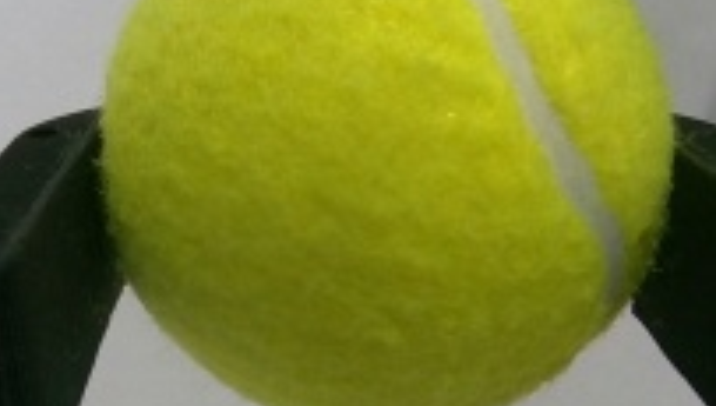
**Question:** How far from the surface at (650,368) is the ball at (386,142)?
**Answer:** 0.197 m

**Question:** Using depth, how far is the surface at (128,404) from the surface at (700,167)?
**Answer:** 0.153 m

**Question:** The surface at (650,368) and the surface at (329,33): which one is nearer to the camera?
**Answer:** The surface at (329,33)

**Question:** Give me the range from the camera to the ball at (386,142).
**Answer:** 0.070 m

**Question:** Estimate how far the surface at (714,213) lies from the surface at (463,1) in the physical scene.
**Answer:** 0.042 m

